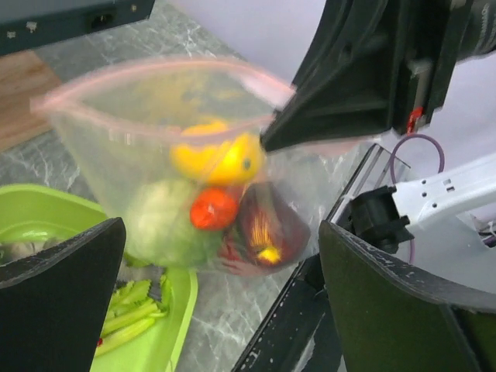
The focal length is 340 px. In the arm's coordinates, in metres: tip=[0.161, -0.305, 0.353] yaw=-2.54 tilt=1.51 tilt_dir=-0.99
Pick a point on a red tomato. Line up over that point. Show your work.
Red tomato: at (214, 209)
Where the gripper would land: (148, 350)
Offset right in the picture ~ 0.017 m
Offset up in the picture ~ 0.065 m
Picture right, in the arm's axes = (cos(yaw), sin(yaw)) = (cos(-2.54), sin(-2.54)) = (-0.824, -0.566)
Picture up, in the arm's axes = (-sin(yaw), cos(yaw)) = (0.566, -0.824)
Move = offset right * picture right + offset up * picture up = 0.017 * (-0.824, -0.566) + 0.065 * (0.566, -0.824) = (0.023, -0.063) m
Goal = tip + move = (0.161, -0.305) + (0.023, -0.063) = (0.184, -0.368) m
Distance to move = sqrt(0.023**2 + (-0.063)**2) = 0.067 m
Lined up to begin with (within 0.02 m)? 0.067 >= 0.02, so no
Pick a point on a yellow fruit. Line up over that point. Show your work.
Yellow fruit: at (222, 164)
Where the gripper would land: (148, 350)
Offset right in the picture ~ 0.011 m
Offset up in the picture ~ 0.075 m
Picture right, in the arm's axes = (cos(yaw), sin(yaw)) = (cos(-2.54), sin(-2.54)) = (-0.824, -0.566)
Picture up, in the arm's axes = (-sin(yaw), cos(yaw)) = (0.566, -0.824)
Move = offset right * picture right + offset up * picture up = 0.011 * (-0.824, -0.566) + 0.075 * (0.566, -0.824) = (0.033, -0.068) m
Goal = tip + move = (0.161, -0.305) + (0.033, -0.068) = (0.194, -0.373) m
Distance to move = sqrt(0.033**2 + (-0.068)**2) = 0.076 m
Lined up to begin with (within 0.02 m)? 0.076 >= 0.02, so no
